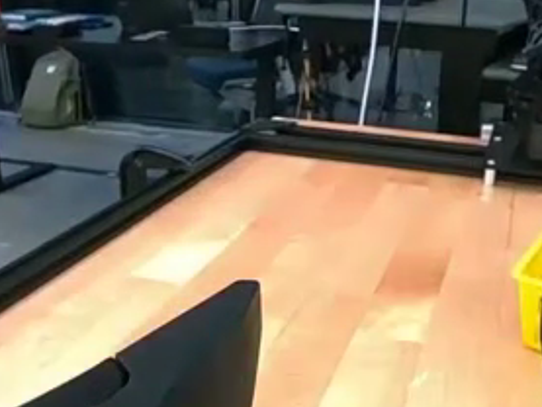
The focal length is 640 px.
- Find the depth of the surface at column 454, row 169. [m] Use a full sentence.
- The surface at column 454, row 169 is at a depth of 0.753 meters.
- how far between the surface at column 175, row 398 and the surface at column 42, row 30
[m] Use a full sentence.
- The distance separating the surface at column 175, row 398 and the surface at column 42, row 30 is roughly 2.575 meters.
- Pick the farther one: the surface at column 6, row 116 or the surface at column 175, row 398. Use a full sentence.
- As for the surface at column 6, row 116 and the surface at column 175, row 398, the farther away is the surface at column 6, row 116.
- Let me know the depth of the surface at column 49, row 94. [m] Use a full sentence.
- In camera coordinates, the surface at column 49, row 94 has a depth of 4.266 meters.
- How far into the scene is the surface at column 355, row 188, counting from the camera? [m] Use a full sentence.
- The camera is separated from the surface at column 355, row 188 by 0.709 meters.
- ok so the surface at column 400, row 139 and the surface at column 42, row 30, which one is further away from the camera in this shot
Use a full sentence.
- Between the surface at column 400, row 139 and the surface at column 42, row 30, the object deeper in the scene is the surface at column 42, row 30.
